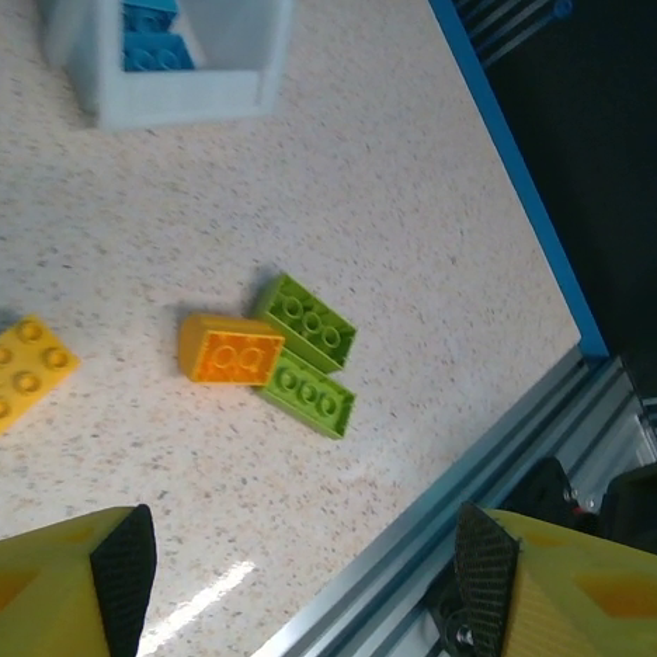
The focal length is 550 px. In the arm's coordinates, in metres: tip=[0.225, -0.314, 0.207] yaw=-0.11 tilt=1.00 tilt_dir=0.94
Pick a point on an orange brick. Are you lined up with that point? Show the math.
Orange brick: at (232, 350)
Going straight down, the gripper lands at: (40, 532)
Offset right in the picture ≈ 0.074 m
Offset up in the picture ≈ 0.092 m
Picture right, in the arm's axes = (cos(yaw), sin(yaw)) = (cos(-0.11), sin(-0.11)) = (0.994, -0.110)
Picture up, in the arm's axes = (-sin(yaw), cos(yaw)) = (0.110, 0.994)
Move = offset right * picture right + offset up * picture up = 0.074 * (0.994, -0.110) + 0.092 * (0.110, 0.994) = (0.084, 0.083) m
Target = tip + move = (0.225, -0.314) + (0.084, 0.083) = (0.309, -0.231) m
Distance to move = sqrt(0.084^2 + 0.083^2) = 0.118 m
Lined up (within 0.02 m)? 0.118 >= 0.02, so no
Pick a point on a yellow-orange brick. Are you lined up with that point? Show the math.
Yellow-orange brick: at (9, 371)
Going straight down, the gripper lands at: (40, 532)
Offset right in the picture ≈ -0.027 m
Offset up in the picture ≈ 0.064 m
Picture right, in the arm's axes = (cos(yaw), sin(yaw)) = (cos(-0.11), sin(-0.11)) = (0.994, -0.110)
Picture up, in the arm's axes = (-sin(yaw), cos(yaw)) = (0.110, 0.994)
Move = offset right * picture right + offset up * picture up = -0.027 * (0.994, -0.110) + 0.064 * (0.110, 0.994) = (-0.020, 0.067) m
Target = tip + move = (0.225, -0.314) + (-0.020, 0.067) = (0.205, -0.247) m
Distance to move = sqrt((-0.020)^2 + 0.067^2) = 0.070 m
Lined up (within 0.02 m)? 0.070 >= 0.02, so no
